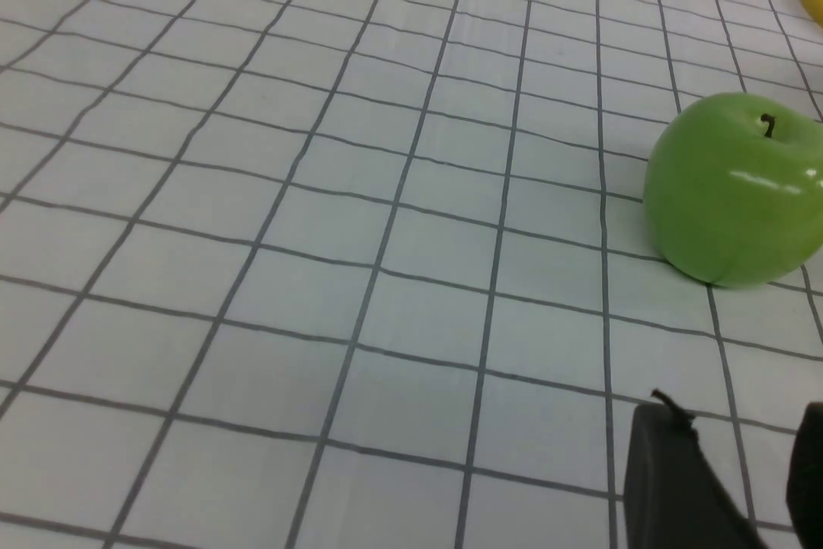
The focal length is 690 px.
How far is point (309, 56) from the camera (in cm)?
36.9
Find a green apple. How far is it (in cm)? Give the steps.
Pixel: (747, 172)
Edges: (699, 279), (783, 106)
Size in the image = sqrt((783 - 699)**2 + (279 - 106)**2) = 192 px
Real size ~ 7.6 cm
Distance = focal length * real size / size in the image = 690 * 7.6 / 192 = 27.3 cm
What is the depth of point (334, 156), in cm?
31.5
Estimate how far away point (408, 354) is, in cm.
24.8
